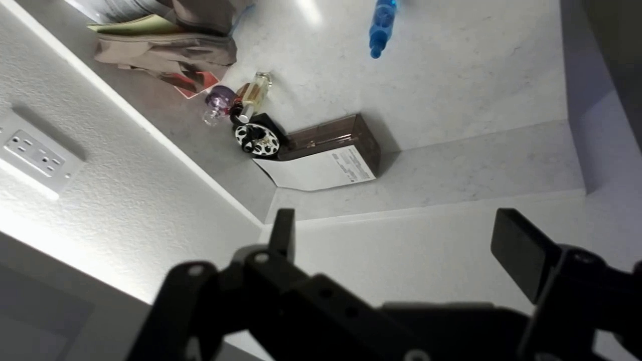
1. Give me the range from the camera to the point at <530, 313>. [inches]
It's roughly 20.2 inches from the lens.
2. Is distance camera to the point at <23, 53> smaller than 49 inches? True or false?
True
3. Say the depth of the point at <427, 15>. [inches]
It's about 21.7 inches away.
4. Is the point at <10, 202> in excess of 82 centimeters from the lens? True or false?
False
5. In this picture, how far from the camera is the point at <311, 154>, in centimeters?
75.3 centimeters, roughly.
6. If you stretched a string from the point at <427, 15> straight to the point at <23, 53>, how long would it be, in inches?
Estimated: 22.8 inches.
